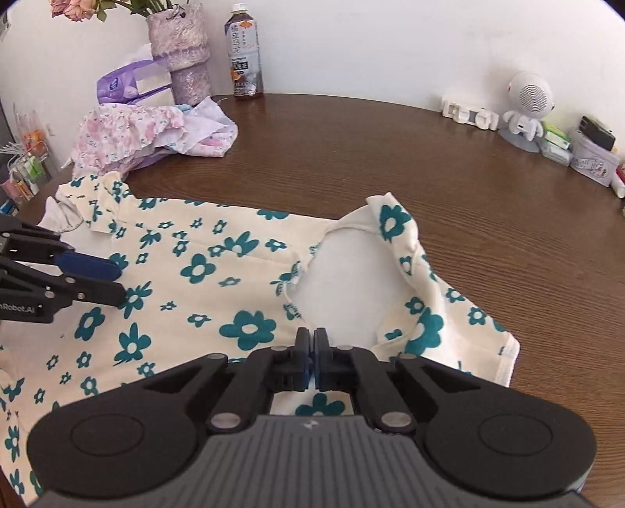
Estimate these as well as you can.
**How much is the distance from the spot at (270, 331) to the spot at (324, 316), in inches? Leave out the unit.**
1.4

**Compare the depth of the spot at (324, 316) and the spot at (354, 213). Which is farther?**
spot at (354, 213)

**So how far away from us is the spot at (477, 80) in this picture, in inches? Leave out the unit.**
15.1

**How far does the camera sit from the spot at (306, 491), in inches? Leave out the unit.**
1.5

